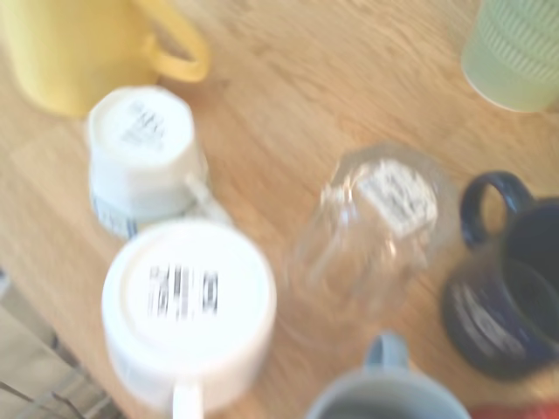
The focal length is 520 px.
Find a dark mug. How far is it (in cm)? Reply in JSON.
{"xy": [501, 294], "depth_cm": 29.1}
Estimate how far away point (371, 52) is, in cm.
46.0
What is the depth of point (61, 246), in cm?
33.6
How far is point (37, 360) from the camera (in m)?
0.523
